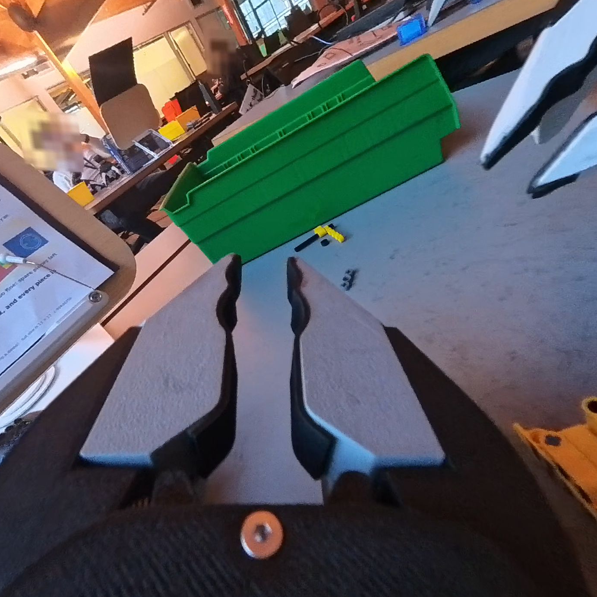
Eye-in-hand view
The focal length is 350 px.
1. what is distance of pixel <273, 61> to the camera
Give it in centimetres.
Estimated at 90.1 cm.
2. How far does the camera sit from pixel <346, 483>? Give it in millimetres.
Roughly 61 mm.
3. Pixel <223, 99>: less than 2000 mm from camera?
nope
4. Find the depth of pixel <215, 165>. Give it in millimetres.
Close to 512 mm.
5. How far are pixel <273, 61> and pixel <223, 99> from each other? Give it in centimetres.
About 303.3 cm, straight-line.
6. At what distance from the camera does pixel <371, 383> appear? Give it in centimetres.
Roughly 8.1 cm.
